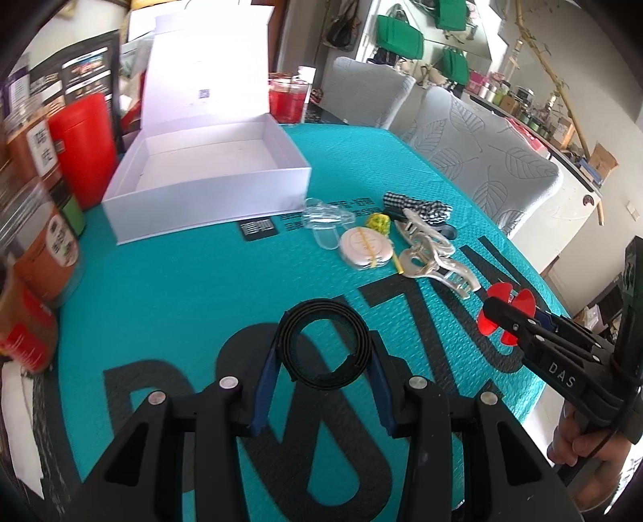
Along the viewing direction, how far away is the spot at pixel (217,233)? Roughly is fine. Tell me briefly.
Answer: Estimated at 0.23 m.
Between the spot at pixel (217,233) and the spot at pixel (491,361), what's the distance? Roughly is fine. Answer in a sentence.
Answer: My estimate is 0.31 m.
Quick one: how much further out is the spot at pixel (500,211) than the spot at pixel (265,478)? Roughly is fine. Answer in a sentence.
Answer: That's about 0.34 m.
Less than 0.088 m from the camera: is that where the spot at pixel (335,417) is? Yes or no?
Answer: no
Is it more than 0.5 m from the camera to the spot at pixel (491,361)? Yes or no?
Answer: no
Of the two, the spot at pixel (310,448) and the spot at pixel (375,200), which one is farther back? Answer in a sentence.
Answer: The farther one is the spot at pixel (375,200).
